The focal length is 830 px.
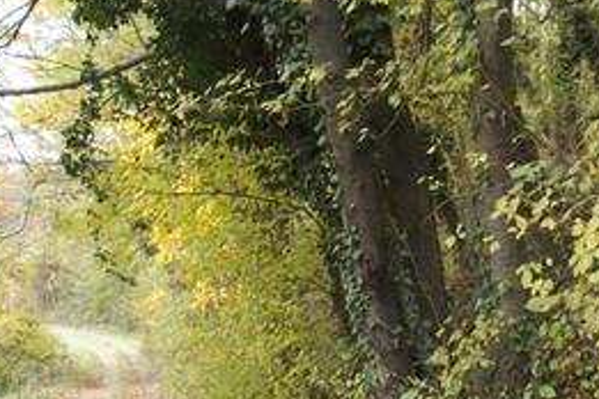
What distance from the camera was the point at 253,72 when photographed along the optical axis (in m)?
8.28

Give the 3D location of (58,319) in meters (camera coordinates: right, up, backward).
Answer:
(-12.73, -6.61, -47.90)

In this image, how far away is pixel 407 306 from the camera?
6054mm

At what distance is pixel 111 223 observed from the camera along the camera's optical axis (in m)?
11.6

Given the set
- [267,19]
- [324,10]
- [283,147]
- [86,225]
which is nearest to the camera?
[324,10]

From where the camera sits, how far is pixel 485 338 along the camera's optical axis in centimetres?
502

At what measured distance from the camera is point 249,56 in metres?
8.36

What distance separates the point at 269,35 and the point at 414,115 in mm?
1309

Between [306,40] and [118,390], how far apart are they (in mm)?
22414

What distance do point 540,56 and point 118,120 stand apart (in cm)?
620

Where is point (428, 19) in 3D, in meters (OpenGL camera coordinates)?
(1.02, 1.42, -6.58)

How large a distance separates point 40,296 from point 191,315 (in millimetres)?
31037

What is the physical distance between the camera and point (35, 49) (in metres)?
14.7

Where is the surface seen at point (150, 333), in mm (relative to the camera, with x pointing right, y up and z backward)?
(-4885, -4546, -29126)

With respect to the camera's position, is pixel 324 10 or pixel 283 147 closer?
pixel 324 10

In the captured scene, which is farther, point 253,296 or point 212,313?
point 212,313

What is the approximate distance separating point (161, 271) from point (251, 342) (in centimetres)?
758

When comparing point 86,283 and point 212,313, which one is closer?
point 212,313

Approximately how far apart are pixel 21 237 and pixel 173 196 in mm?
5510

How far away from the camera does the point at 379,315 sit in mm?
5991

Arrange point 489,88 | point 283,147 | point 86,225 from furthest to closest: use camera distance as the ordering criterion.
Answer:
1. point 86,225
2. point 283,147
3. point 489,88

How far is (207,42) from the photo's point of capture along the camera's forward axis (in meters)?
8.46

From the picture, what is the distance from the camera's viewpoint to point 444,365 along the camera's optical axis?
5510 millimetres
